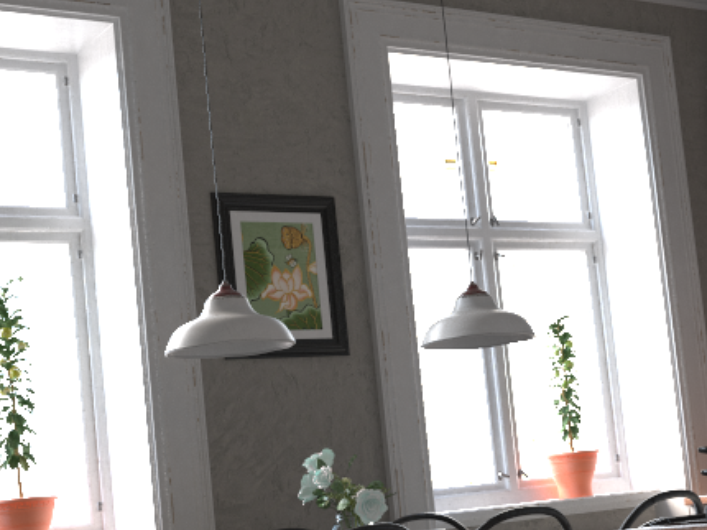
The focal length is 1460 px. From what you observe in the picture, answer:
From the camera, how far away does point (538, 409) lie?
36.0 feet

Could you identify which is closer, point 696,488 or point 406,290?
point 406,290

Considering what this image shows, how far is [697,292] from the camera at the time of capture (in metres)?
6.54

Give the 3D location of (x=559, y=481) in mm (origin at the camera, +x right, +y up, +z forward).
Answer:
(906, -949, 6314)

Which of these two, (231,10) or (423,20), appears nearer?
(231,10)

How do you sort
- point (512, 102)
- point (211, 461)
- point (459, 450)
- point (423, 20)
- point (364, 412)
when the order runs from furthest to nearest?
point (459, 450) → point (512, 102) → point (423, 20) → point (364, 412) → point (211, 461)

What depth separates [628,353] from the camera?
6660 mm

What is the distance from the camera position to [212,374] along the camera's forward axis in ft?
17.3

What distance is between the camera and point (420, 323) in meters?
10.6

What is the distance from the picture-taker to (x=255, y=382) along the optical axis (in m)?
5.35

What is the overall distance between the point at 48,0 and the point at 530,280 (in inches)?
257

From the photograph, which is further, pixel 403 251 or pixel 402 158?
pixel 402 158

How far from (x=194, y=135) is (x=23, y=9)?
2.40ft

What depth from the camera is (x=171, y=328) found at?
5.19 meters

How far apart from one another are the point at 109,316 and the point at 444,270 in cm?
562

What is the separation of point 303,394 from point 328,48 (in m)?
1.38

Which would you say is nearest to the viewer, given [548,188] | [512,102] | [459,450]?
[512,102]

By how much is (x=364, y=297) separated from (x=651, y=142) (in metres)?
1.74

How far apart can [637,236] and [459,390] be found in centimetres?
419

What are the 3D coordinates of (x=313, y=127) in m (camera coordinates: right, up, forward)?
(-0.15, 0.53, 5.69)

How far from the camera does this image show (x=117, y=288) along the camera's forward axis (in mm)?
5316

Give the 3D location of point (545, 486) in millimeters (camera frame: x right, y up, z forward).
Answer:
(852, -983, 6396)

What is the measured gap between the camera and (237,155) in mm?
5492
